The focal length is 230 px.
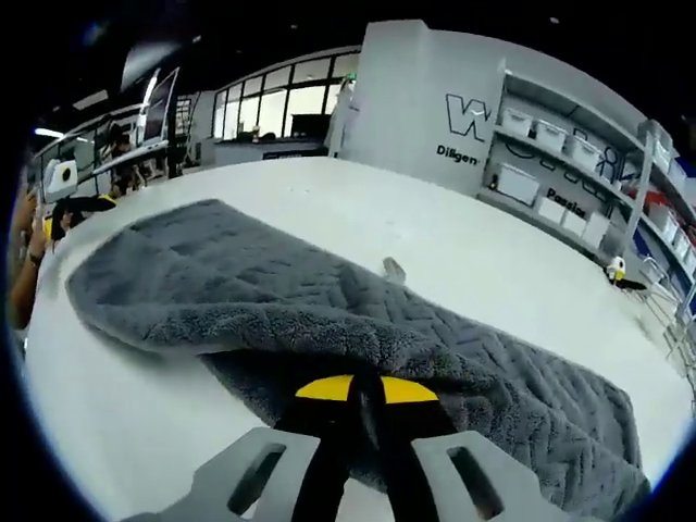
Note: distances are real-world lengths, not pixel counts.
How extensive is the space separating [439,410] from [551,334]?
0.738ft

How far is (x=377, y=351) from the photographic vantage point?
117mm

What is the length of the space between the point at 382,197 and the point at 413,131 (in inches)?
89.96

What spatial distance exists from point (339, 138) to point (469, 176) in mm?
1496

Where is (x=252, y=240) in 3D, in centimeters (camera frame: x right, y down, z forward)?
(-12.6, -3.5, 24.8)

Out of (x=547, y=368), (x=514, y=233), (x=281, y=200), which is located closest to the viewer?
(x=547, y=368)

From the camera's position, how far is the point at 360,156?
257.3cm

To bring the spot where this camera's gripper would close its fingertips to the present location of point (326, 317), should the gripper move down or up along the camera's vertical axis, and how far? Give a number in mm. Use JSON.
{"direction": "up", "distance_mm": 29}

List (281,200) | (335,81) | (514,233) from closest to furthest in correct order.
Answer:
(281,200), (514,233), (335,81)

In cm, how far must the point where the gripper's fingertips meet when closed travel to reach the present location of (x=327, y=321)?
4.0

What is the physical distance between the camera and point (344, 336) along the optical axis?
12.1cm

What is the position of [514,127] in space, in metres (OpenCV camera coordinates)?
(1.309, -1.211, 1.336)

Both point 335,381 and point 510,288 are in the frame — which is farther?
point 510,288

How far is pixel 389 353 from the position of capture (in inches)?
4.61

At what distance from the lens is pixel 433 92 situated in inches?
74.36

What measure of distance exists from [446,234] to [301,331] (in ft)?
1.08

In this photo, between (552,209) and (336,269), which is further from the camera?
(552,209)

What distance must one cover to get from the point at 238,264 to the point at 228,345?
0.372ft

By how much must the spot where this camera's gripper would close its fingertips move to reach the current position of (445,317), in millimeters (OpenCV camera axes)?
(62, -15, 59)

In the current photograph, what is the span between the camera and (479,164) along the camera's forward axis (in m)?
2.01

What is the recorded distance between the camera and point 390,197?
52.5 centimetres

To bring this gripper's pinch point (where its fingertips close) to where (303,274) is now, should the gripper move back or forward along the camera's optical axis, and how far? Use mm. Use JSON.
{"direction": "forward", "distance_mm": 83}

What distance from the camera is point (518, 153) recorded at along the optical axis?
1718 millimetres

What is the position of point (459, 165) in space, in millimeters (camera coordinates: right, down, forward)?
(1074, -1137, 2146)

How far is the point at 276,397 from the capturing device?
0.11 meters

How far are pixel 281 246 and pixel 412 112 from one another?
8.677ft

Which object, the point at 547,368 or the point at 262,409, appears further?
the point at 547,368
